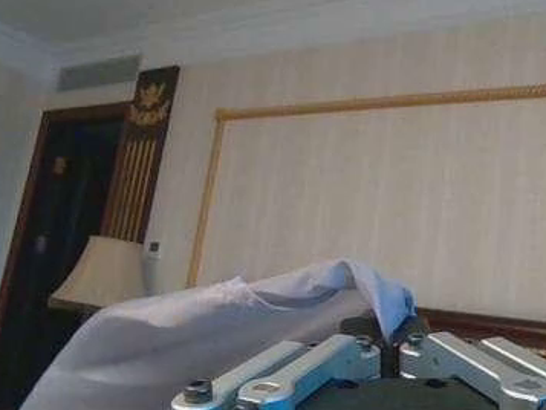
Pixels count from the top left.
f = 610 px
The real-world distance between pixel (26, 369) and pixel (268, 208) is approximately 2.0 meters.
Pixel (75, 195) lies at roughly 3.9 meters from the camera.
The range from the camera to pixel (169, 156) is 3.1 meters.
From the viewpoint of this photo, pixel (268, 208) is 2.6 meters away.
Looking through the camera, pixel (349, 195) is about 2.4 meters away.
